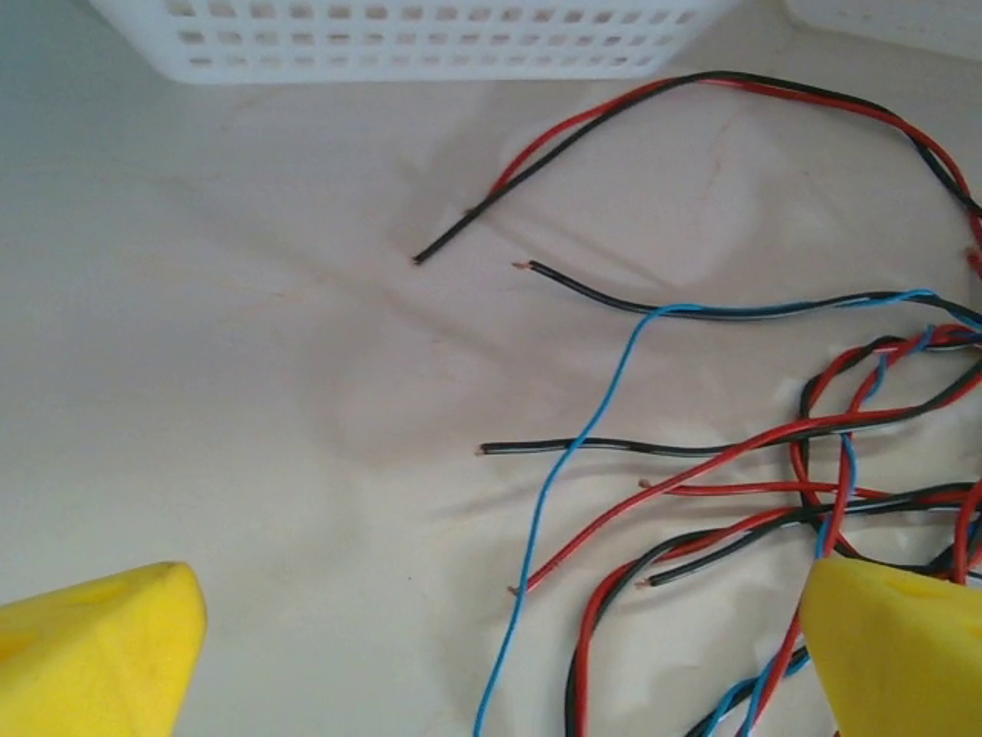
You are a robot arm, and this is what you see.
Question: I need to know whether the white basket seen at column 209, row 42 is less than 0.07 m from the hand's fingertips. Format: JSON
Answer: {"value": false}

